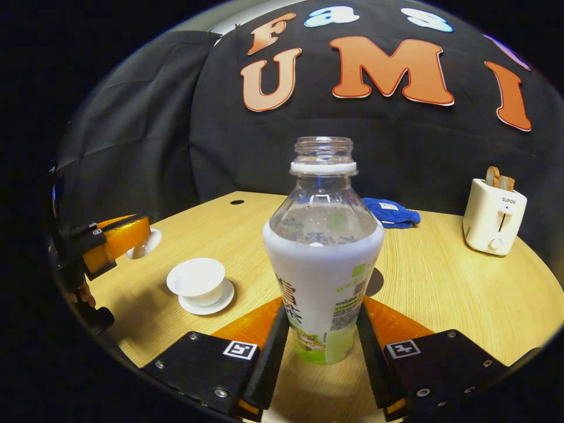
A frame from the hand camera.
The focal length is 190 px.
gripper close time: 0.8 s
How far is the wooden table at (x=460, y=288) from the spot at (x=174, y=236)? Answer in a sentence.
Answer:
The vector from the wooden table at (x=460, y=288) to the spot at (x=174, y=236) has a length of 0.71 metres.
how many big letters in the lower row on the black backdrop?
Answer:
Three
Give me the range from the camera to the spot at (x=174, y=236). Answer in a sentence.
Answer:
Looking through the camera, the spot at (x=174, y=236) is about 0.51 metres away.
Tell me the distance from the viewpoint to the spot at (x=474, y=279). Answer in a sentence.
Answer:
In camera coordinates, the spot at (x=474, y=279) has a depth of 0.18 metres.
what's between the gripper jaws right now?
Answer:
A clear plastic bottle with a label and no cap.
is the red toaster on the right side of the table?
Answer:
It's on the right, but it's off-white, not red
Which has the lower depth value, the spot at (x=314, y=210) or the wooden table at (x=460, y=288)? Answer in a sentence.
Answer:
For the spot at (x=314, y=210) versus the wooden table at (x=460, y=288), closer to the camera is the spot at (x=314, y=210).
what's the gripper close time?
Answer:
0.8 s
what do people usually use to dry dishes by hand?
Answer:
A dish towel
